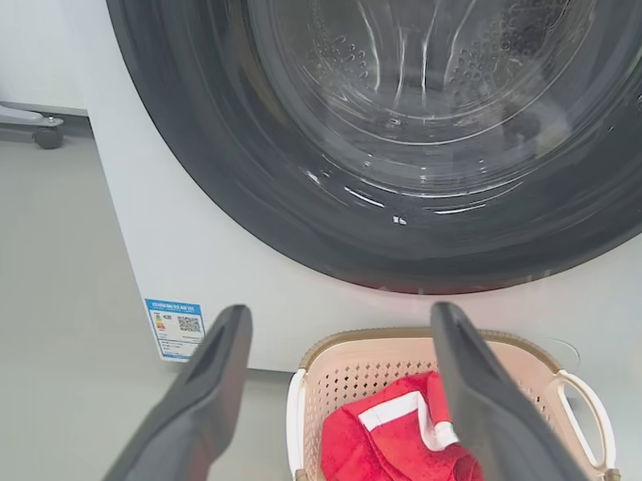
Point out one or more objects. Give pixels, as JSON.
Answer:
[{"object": "washing machine", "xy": [135, 236]}]

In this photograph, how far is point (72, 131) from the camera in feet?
3.10

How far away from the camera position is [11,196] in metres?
0.78

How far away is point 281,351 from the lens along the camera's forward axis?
0.50 m

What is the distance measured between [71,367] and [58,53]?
23.58 inches

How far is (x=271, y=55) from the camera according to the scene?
0.964 ft

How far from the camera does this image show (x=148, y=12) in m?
0.25

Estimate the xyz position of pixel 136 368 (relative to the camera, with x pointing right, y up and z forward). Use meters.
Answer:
(-0.221, -0.155, 0.564)

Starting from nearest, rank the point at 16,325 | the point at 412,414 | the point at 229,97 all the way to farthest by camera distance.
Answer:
the point at 229,97, the point at 412,414, the point at 16,325

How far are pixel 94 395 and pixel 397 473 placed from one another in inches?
13.75

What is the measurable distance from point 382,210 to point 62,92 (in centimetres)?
80.8

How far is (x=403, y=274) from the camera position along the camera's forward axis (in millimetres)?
366

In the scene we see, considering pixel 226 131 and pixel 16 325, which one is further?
pixel 16 325

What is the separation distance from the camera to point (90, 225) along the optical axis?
0.75 m

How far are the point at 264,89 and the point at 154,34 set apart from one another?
0.236 ft

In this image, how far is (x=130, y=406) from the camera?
1.729 ft

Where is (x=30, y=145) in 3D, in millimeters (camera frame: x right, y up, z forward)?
(-565, 185, 903)

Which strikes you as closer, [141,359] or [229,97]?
[229,97]
